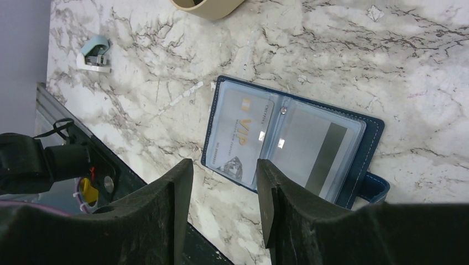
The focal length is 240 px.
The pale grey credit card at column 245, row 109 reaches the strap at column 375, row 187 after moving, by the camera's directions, 4 in right, 3 in down and 2 in back.
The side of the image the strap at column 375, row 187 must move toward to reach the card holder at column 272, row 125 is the left.
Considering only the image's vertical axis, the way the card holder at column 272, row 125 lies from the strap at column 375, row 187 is up.
